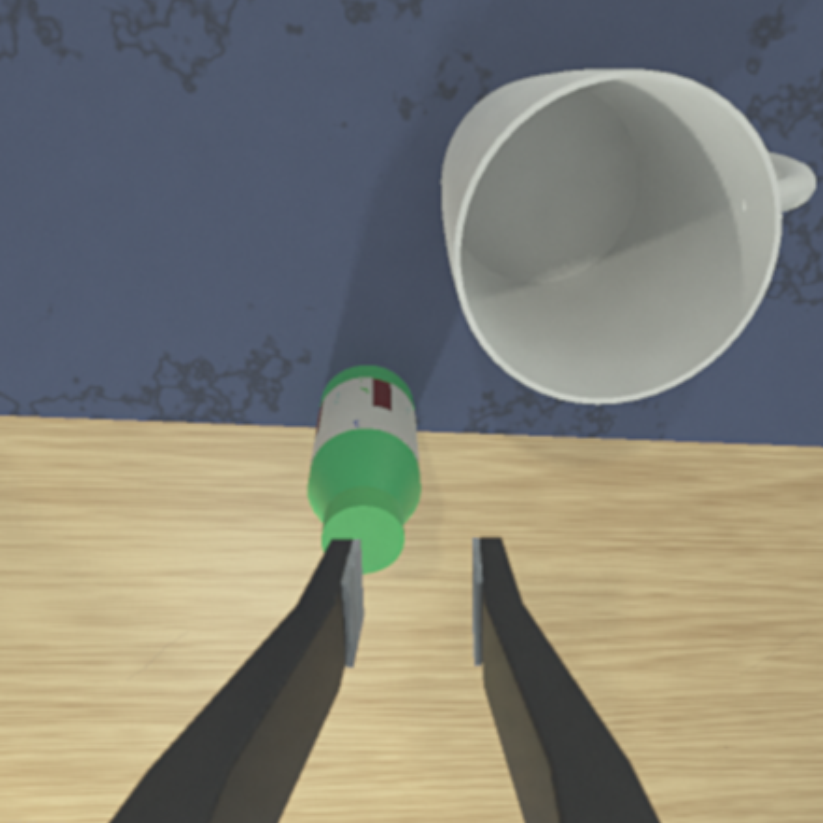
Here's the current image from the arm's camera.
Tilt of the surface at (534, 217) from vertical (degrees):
90°
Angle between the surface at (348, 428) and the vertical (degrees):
0°
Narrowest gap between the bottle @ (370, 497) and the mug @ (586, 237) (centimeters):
6.3 centimetres
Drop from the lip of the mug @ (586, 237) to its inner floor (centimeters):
11.4 centimetres
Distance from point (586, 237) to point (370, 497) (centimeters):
15.4 centimetres
